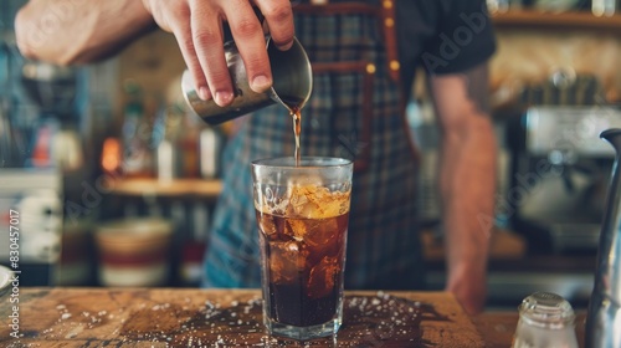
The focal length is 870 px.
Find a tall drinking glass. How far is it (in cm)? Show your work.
Location: (302, 242)
Opposite edges: (302, 339), (303, 157)
Size in the image = sqrt((303 - 302)**2 + (339 - 157)**2) = 182 px
Real size ~ 15.4 cm
Distance from the camera = focal length * real size / size in the image = 870 * 15.4 / 182 = 73.6 cm
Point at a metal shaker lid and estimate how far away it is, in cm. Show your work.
Location: (547, 311)
Opposite edges: (519, 306), (574, 316)
Size in the image = sqrt((574 - 519)**2 + (316 - 306)**2) = 56 px
Real size ~ 4.1 cm
Distance from the camera = focal length * real size / size in the image = 870 * 4.1 / 56 = 63.7 cm
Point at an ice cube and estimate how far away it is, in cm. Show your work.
Location: (323, 277)
Opposite edges: (313, 297), (333, 257)
Size in the image = sqrt((333 - 313)**2 + (297 - 257)**2) = 45 px
Real size ~ 3.8 cm
Distance from the camera = focal length * real size / size in the image = 870 * 3.8 / 45 = 73.5 cm
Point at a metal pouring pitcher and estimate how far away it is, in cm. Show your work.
Location: (247, 98)
Opposite edges: (188, 103), (311, 68)
Size in the image = sqrt((311 - 188)**2 + (103 - 68)**2) = 128 px
Real size ~ 11.4 cm
Distance from the camera = focal length * real size / size in the image = 870 * 11.4 / 128 = 77.5 cm
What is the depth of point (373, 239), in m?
1.07
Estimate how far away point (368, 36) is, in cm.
105.4
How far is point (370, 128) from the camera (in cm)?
106.6
